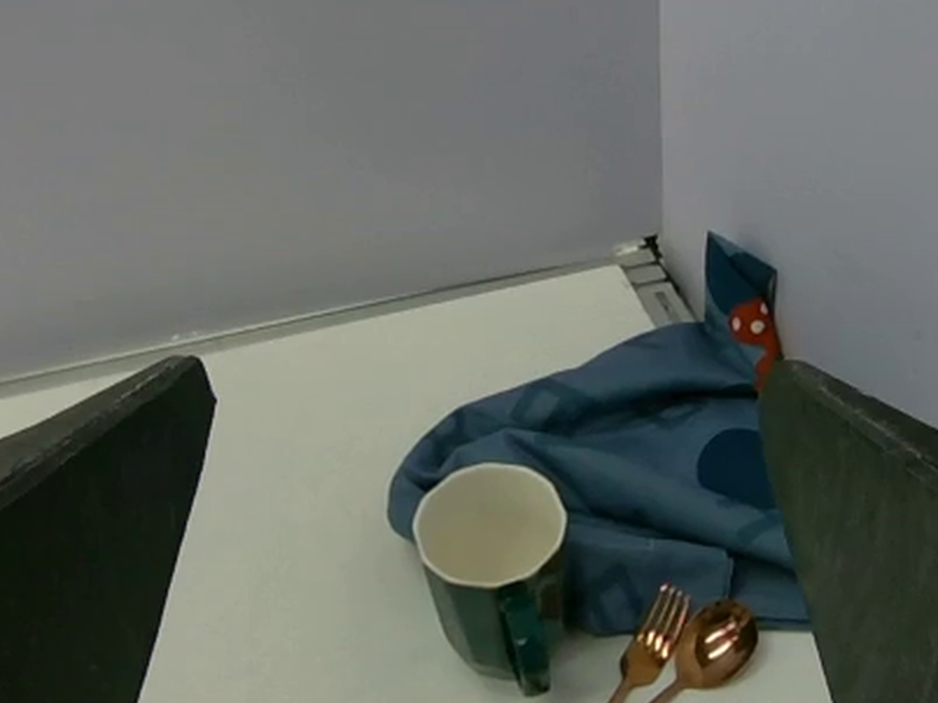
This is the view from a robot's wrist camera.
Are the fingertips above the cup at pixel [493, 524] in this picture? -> Yes.
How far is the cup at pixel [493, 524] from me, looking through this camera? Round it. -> About 52cm.
